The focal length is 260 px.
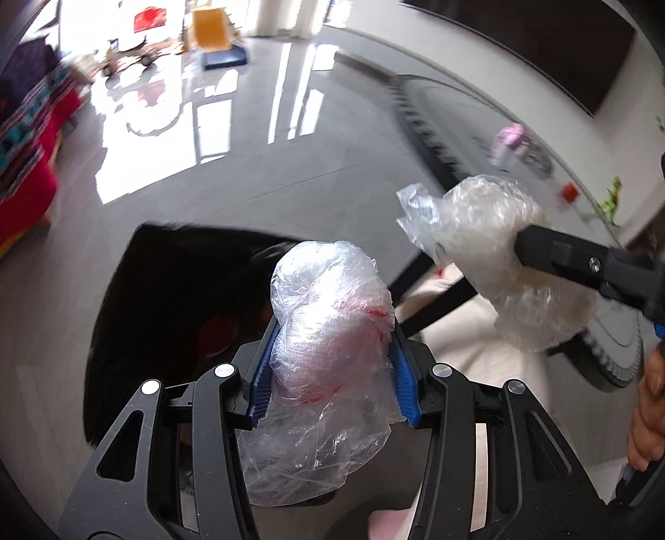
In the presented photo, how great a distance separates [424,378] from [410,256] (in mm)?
667

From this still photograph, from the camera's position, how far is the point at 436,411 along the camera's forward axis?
0.061 metres

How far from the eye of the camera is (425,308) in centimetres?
29.1

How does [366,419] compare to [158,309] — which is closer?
[366,419]

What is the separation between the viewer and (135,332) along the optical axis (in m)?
0.281

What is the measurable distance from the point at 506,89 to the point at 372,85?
1016 mm

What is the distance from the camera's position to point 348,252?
0.108 m

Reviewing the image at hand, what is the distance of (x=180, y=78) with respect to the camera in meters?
1.123

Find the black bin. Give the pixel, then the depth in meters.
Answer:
[175,291], 0.367 meters

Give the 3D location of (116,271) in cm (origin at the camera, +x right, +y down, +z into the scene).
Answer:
(-30.0, 0.8, 26.1)

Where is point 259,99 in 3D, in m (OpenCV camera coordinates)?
(-0.373, -0.835, 1.057)

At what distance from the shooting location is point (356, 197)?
78.5cm

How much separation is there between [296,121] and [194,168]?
20.44 inches

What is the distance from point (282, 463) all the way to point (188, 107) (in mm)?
1361

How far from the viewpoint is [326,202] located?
29.13 inches

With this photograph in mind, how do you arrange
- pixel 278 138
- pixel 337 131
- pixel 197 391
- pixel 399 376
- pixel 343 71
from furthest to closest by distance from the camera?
pixel 343 71 → pixel 337 131 → pixel 278 138 → pixel 399 376 → pixel 197 391

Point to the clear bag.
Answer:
(328, 353)

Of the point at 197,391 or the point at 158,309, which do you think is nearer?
the point at 197,391

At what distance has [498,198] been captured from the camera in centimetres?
9.2
